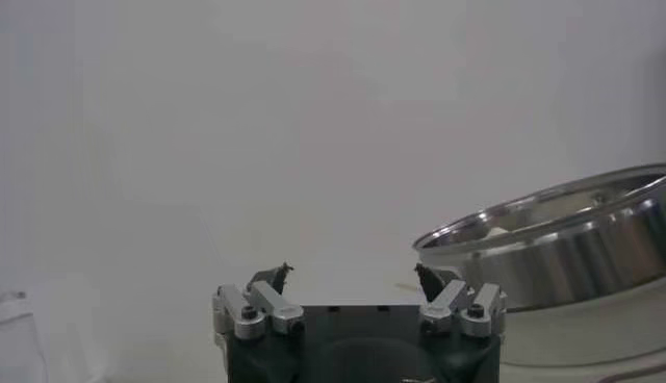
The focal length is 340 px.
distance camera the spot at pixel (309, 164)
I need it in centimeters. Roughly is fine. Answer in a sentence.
In this image, the depth of the spot at pixel (309, 164) is roughly 72cm.

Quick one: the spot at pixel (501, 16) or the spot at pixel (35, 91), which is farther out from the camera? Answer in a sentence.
Comparing the spot at pixel (501, 16) and the spot at pixel (35, 91), the more distant object is the spot at pixel (501, 16).

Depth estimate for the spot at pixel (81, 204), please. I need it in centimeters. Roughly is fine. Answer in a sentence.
The estimated depth of the spot at pixel (81, 204) from the camera is 67cm.

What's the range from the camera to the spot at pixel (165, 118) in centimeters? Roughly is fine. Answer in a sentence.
The spot at pixel (165, 118) appears at a camera distance of 69cm.

